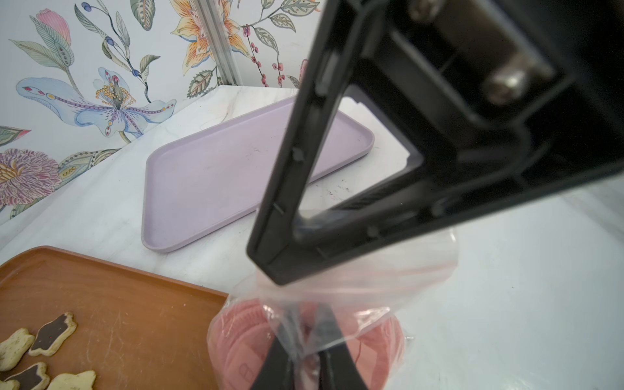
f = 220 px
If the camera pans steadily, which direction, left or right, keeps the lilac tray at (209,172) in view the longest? Left
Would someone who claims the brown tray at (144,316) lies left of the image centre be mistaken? No
